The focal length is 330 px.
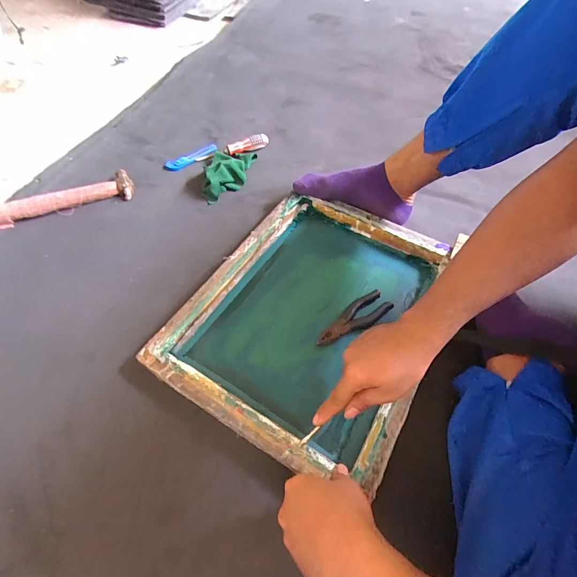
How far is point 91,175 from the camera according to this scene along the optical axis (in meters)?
0.726

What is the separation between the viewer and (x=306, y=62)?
106.5 centimetres

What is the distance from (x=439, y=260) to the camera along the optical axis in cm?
60.1

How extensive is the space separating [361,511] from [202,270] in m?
0.443

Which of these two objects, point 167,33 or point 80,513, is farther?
point 167,33

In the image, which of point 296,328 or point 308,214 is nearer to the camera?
point 296,328

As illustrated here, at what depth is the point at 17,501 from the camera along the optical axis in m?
0.385

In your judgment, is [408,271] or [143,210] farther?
[143,210]

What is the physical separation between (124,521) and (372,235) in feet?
1.894

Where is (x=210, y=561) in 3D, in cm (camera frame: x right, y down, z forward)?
(-8.7, 30.4, 36.4)

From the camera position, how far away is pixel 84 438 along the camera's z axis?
17.19 inches

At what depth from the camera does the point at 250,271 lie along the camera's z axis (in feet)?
1.946

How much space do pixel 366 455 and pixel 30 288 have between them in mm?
623

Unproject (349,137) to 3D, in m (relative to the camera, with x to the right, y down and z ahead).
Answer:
(0.159, -0.392, 0.854)

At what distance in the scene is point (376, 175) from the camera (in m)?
0.623

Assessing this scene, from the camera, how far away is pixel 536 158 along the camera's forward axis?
0.685 metres

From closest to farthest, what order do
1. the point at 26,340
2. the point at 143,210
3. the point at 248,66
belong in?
the point at 26,340 → the point at 143,210 → the point at 248,66

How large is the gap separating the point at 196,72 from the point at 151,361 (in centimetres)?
86.0

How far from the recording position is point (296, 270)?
1.975 feet

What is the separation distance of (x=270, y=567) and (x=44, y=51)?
1539 mm

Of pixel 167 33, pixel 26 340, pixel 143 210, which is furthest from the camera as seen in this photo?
pixel 167 33

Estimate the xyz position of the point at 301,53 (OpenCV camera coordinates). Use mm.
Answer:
(44, -788, 1098)

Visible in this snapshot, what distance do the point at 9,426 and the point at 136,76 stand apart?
1.183 metres
